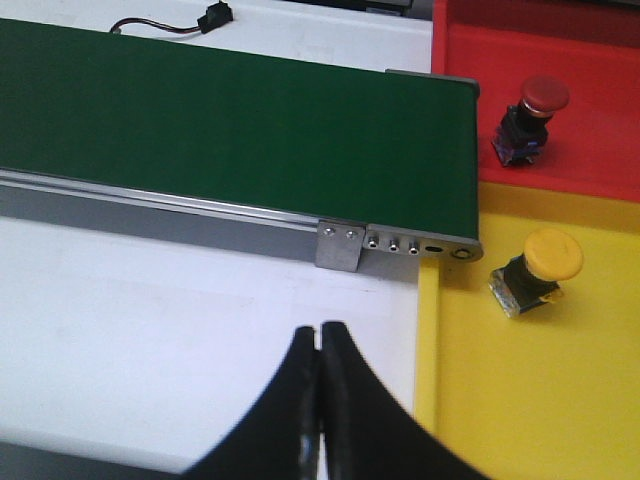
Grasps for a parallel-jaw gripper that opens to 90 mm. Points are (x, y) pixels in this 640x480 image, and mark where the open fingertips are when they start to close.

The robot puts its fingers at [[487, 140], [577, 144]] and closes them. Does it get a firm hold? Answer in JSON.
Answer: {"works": false, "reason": "slips"}

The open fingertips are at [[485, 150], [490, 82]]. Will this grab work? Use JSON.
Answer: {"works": false, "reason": "misses"}

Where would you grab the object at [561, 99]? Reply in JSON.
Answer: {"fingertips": [[498, 102], [564, 132]]}

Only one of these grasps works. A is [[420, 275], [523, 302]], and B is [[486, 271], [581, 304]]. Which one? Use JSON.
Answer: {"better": "B", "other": "finger_hits_object"}

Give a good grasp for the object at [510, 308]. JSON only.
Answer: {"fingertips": [[502, 243], [574, 300]]}

